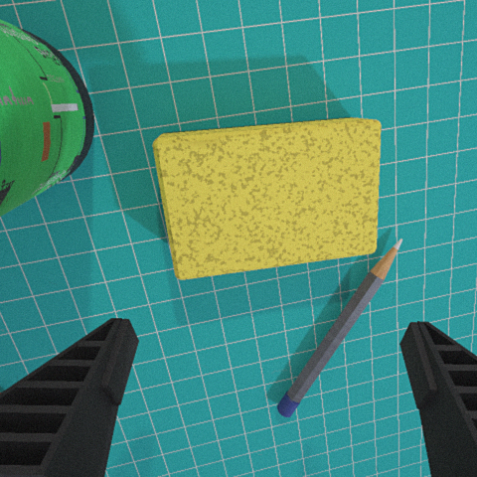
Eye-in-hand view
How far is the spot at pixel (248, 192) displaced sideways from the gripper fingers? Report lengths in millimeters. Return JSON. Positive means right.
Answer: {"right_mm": -9}
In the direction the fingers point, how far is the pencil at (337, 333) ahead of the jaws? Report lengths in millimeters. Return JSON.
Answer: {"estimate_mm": 54}
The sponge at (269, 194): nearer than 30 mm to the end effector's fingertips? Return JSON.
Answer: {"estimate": false}
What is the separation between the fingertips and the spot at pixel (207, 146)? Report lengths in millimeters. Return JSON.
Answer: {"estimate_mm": 76}
